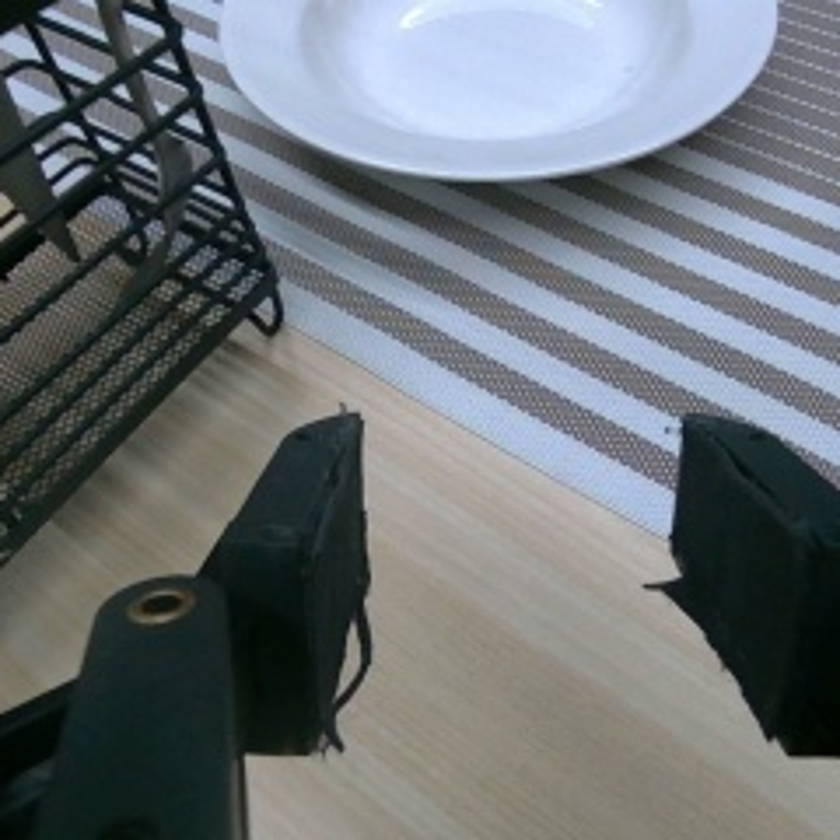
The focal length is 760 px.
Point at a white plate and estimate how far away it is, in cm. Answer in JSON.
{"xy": [442, 89], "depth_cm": 30.5}
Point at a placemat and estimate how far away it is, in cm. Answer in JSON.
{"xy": [785, 278], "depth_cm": 25.5}
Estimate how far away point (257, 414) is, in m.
0.24
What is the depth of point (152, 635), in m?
0.06
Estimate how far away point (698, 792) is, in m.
0.18
